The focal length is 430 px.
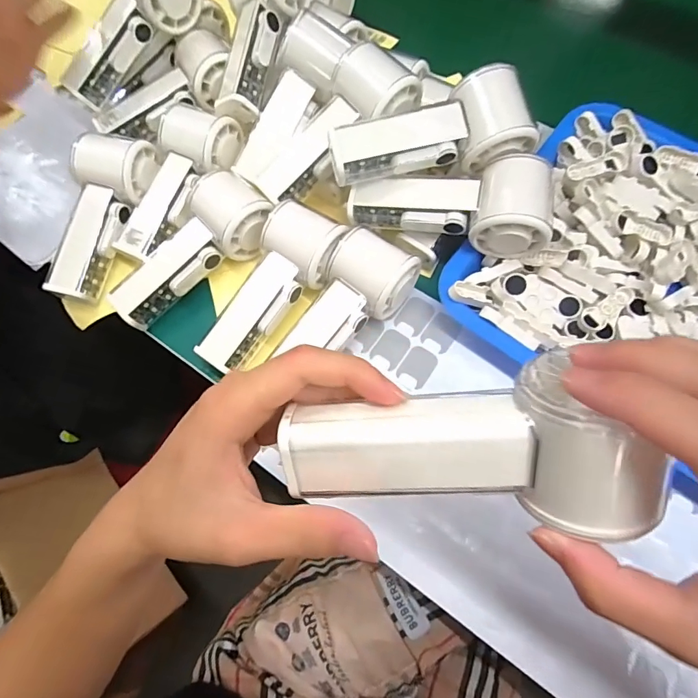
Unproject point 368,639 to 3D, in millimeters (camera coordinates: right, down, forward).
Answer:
(17, 254, 376)

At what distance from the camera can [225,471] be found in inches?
6.85

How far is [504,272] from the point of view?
0.342 meters

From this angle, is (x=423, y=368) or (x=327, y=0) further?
(x=327, y=0)

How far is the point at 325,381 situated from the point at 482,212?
0.211m

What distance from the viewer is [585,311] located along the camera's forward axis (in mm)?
342

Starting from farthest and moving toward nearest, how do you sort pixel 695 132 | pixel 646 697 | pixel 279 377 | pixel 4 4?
pixel 695 132 > pixel 4 4 > pixel 646 697 > pixel 279 377

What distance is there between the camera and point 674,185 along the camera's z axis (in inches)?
13.33

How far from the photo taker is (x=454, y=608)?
302mm

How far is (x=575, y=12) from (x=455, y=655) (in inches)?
51.77

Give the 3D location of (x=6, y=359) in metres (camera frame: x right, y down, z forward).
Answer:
(-0.414, 0.012, 0.520)

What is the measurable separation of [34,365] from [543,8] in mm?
1245

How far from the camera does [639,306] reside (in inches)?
13.55

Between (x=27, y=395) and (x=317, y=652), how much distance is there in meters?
0.453

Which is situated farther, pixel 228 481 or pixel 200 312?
pixel 200 312

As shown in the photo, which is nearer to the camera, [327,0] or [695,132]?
[327,0]

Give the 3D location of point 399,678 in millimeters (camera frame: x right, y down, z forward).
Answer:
(44, 290, 378)

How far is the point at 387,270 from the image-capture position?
32.1cm

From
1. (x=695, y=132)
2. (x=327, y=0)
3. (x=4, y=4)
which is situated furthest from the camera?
(x=695, y=132)

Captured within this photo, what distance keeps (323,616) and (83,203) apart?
430 mm

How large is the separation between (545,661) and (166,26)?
1.974 feet

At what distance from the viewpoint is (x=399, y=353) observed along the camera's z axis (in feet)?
1.171

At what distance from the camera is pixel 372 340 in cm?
36.1
